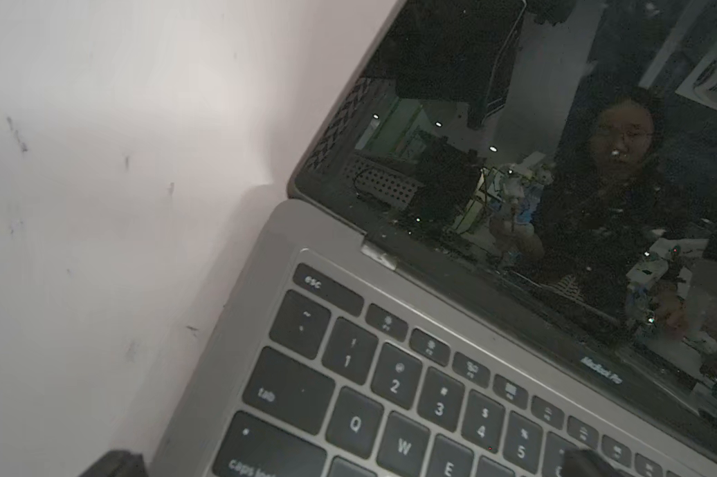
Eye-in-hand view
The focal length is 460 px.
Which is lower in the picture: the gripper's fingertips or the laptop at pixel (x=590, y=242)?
the gripper's fingertips
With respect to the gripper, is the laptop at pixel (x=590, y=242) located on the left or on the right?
right
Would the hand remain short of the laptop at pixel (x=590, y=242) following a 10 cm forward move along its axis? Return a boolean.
false
